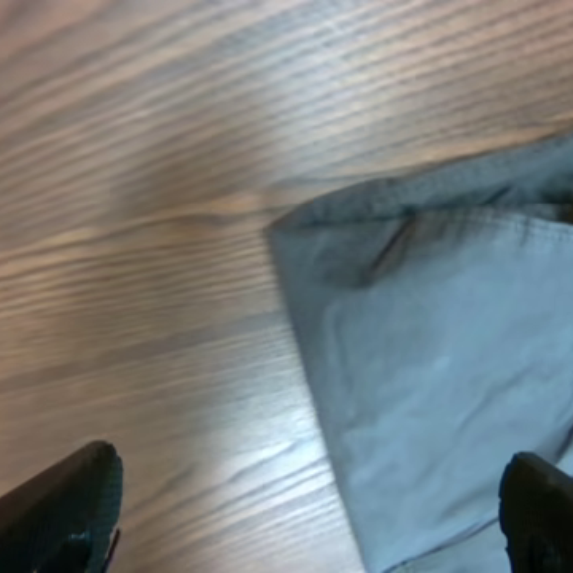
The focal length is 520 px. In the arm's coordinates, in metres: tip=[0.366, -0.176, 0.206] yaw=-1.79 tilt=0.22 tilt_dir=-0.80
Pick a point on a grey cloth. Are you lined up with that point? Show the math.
Grey cloth: at (492, 277)
Where the gripper would land: (267, 247)
Error right in the picture ≈ 0.129 m
Error up in the picture ≈ -0.015 m
Picture right, in the arm's axes = (cos(yaw), sin(yaw)) = (cos(-1.79), sin(-1.79)) = (-0.217, -0.976)
Picture up, in the arm's axes = (-sin(yaw), cos(yaw)) = (0.976, -0.217)
Move = error right × picture right + error up × picture up = 0.129 × (-0.217, -0.976) + (-0.015) × (0.976, -0.217) = (-0.043, -0.123) m
New position = tip + move = (0.366, -0.176) + (-0.043, -0.123) = (0.323, -0.299) m
Distance to move = √((-0.043)² + (-0.123)²) = 0.130 m
Lined up (within 0.02 m)? 0.130 ≥ 0.02, so no
